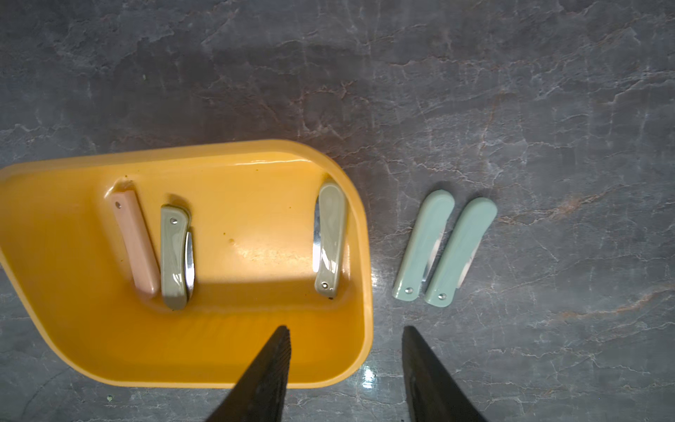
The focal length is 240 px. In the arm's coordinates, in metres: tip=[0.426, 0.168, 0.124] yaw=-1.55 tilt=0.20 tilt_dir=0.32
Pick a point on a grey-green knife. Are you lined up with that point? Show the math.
Grey-green knife: at (175, 256)
Spot straight below the gripper: (351, 233)
Error right in the image ≈ -0.158 m
Error up in the image ≈ -0.025 m
Image right, in the arm's axes = (cos(yaw), sin(yaw)) = (cos(-1.55), sin(-1.55)) = (0.021, -1.000)
Image up, in the arm's axes = (-sin(yaw), cos(yaw)) = (1.000, 0.021)
Move = error right × image right + error up × image up = -0.158 × (0.021, -1.000) + (-0.025) × (1.000, 0.021) = (-0.028, 0.157) m
Target = tip + move = (0.426, 0.168) + (-0.028, 0.157) = (0.398, 0.325) m
Length of the move = √((-0.028)² + 0.157²) = 0.159 m
Lined up (within 0.02 m)? 0.159 ≥ 0.02, so no
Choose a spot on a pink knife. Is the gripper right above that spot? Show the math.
Pink knife: at (135, 242)
Spot straight below the gripper: (351, 233)
Error right in the image ≈ -0.193 m
Error up in the image ≈ -0.013 m
Image right, in the arm's axes = (cos(yaw), sin(yaw)) = (cos(-1.55), sin(-1.55)) = (0.021, -1.000)
Image up, in the arm's axes = (-sin(yaw), cos(yaw)) = (1.000, 0.021)
Move = error right × image right + error up × image up = -0.193 × (0.021, -1.000) + (-0.013) × (1.000, 0.021) = (-0.017, 0.193) m
Target = tip + move = (0.426, 0.168) + (-0.017, 0.193) = (0.409, 0.361) m
Length of the move = √((-0.017)² + 0.193²) = 0.194 m
Lined up (within 0.02 m)? 0.194 ≥ 0.02, so no
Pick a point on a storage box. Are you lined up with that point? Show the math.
Storage box: at (256, 226)
Spot straight below the gripper: (351, 233)
Error right in the image ≈ -0.084 m
Error up in the image ≈ 0.002 m
Image right, in the arm's axes = (cos(yaw), sin(yaw)) = (cos(-1.55), sin(-1.55)) = (0.021, -1.000)
Image up, in the arm's axes = (-sin(yaw), cos(yaw)) = (1.000, 0.021)
Move = error right × image right + error up × image up = -0.084 × (0.021, -1.000) + 0.002 × (1.000, 0.021) = (0.000, 0.084) m
Target = tip + move = (0.426, 0.168) + (0.000, 0.084) = (0.426, 0.252) m
Length of the move = √(0.000² + 0.084²) = 0.084 m
Lined up (within 0.02 m)? 0.084 ≥ 0.02, so no
